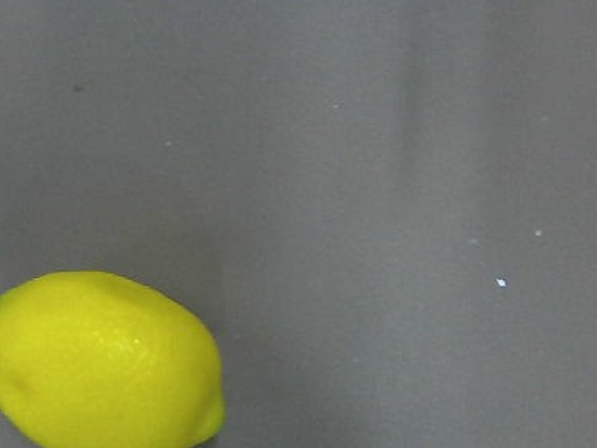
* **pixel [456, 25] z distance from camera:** 0.269 m
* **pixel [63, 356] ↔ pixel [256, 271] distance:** 0.080 m
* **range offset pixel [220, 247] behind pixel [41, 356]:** 0.039 m
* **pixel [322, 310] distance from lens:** 0.286 m
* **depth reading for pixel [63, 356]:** 0.243 m
